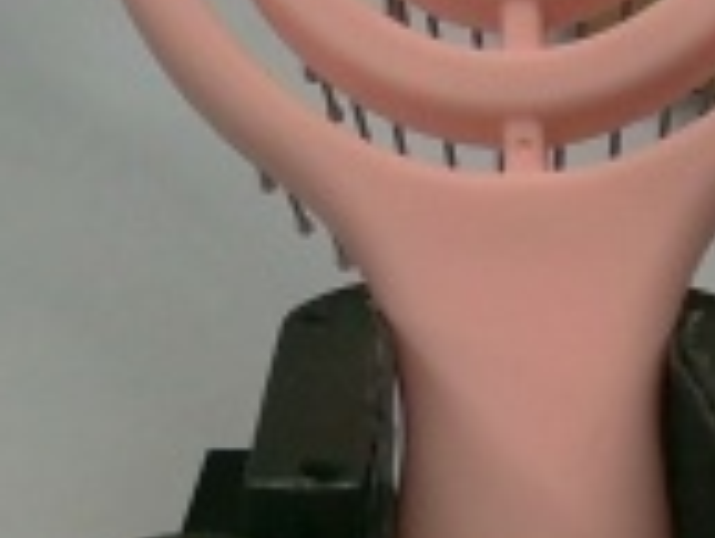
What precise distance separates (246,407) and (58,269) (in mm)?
61

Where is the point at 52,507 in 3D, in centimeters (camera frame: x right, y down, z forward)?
(-5.5, 4.3, 21.9)

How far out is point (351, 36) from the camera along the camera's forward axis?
77mm

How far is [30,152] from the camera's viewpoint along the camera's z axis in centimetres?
29.1

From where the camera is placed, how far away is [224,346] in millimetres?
241

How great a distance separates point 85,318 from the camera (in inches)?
9.85

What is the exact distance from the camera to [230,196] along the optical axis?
272 millimetres

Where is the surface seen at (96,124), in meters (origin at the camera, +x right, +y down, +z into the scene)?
(-0.062, -0.034, 0.295)

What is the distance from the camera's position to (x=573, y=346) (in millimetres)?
75

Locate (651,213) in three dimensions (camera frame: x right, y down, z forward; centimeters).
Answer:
(1.8, -0.3, 7.5)

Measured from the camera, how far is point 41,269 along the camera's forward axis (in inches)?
10.32

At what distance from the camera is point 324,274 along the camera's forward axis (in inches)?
9.94

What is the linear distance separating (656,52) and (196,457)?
0.162 meters

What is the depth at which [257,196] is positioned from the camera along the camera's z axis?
27.1 cm
